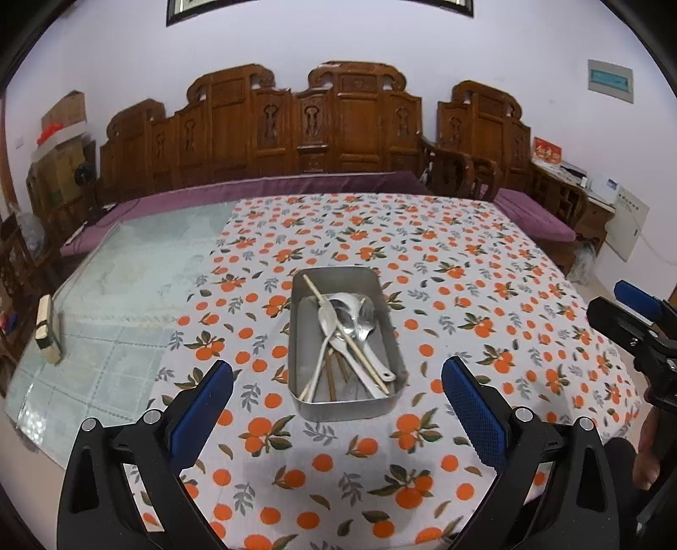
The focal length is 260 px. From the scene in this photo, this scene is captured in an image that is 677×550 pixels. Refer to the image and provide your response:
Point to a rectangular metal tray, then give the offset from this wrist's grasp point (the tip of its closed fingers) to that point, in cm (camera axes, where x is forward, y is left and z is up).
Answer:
(303,347), offset (20.6, 4.6, -4.4)

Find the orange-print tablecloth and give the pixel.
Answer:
(444, 271)

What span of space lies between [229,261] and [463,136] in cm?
144.0

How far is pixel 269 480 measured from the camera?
8.08 inches

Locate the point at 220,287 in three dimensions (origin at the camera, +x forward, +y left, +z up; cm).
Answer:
(42.5, 20.7, 0.1)

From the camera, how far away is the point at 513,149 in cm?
119.3

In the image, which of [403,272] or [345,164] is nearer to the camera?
[403,272]

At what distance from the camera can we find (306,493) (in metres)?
0.20

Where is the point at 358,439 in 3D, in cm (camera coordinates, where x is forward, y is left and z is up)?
(24.5, -2.2, -16.3)

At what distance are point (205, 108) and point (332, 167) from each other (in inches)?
32.50

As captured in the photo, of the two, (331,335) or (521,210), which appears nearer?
(331,335)

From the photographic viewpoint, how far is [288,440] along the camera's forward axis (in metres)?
0.24

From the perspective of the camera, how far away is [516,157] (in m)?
1.21

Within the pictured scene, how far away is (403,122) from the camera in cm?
116.7

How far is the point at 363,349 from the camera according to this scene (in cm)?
33.1

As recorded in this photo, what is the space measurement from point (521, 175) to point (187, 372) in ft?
6.17

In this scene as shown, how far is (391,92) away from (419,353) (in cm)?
137.1

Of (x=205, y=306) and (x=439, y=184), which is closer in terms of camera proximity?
(x=205, y=306)

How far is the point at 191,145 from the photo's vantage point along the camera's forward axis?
3.768 feet
